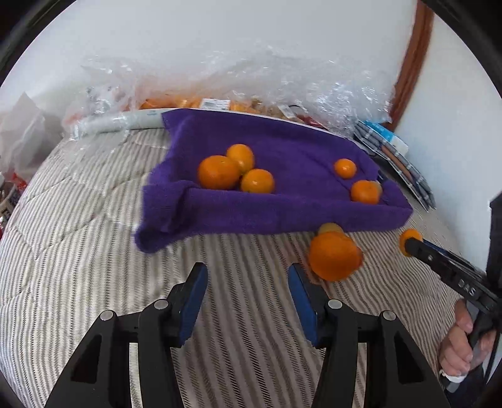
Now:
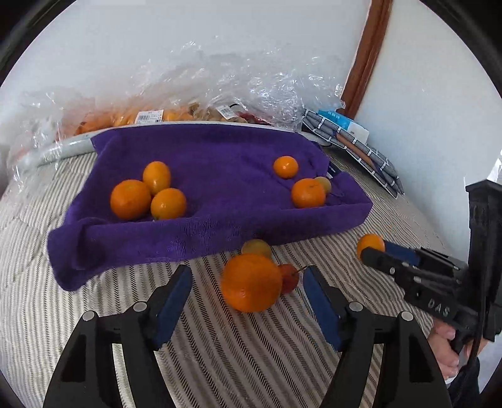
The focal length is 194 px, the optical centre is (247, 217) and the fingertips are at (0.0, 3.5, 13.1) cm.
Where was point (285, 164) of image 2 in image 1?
[345, 166]
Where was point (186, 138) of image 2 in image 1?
[256, 129]
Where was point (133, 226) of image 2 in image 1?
[231, 195]
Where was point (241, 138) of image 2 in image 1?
[305, 138]
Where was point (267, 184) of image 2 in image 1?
[330, 181]
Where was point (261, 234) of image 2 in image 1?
[333, 220]
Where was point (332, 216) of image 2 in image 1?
[383, 214]
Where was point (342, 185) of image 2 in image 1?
[387, 192]
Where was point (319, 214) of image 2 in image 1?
[375, 211]
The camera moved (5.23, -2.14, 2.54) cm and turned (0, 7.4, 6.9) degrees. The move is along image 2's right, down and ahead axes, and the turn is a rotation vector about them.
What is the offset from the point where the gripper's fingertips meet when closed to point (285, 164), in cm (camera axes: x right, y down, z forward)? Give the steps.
Match in image 1: (345, 166)
Lens distortion: too large to triangulate
Depth ≈ 24.5 cm
Right of the camera ≈ 5.0 cm
Down from the camera ≈ -7.0 cm
From the fingertips = (right, down, depth) - fingertips = (5.0, -7.0, 24.5) - (0.0, 3.5, 13.1) = (5.0, -10.5, 11.4) cm
Would closing now pinch that exact spot? no
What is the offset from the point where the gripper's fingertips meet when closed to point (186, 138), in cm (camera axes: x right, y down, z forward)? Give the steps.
Match in image 1: (256, 129)
Lens distortion: too large to triangulate
Depth ≈ 26.9 cm
Right of the camera ≈ -9.5 cm
Down from the camera ≈ -12.1 cm
From the fingertips = (right, down, depth) - fingertips = (-9.5, -12.1, 26.9) - (0.0, 3.5, 13.1) = (-9.5, -15.6, 13.8) cm
Would closing now pinch that exact spot? no
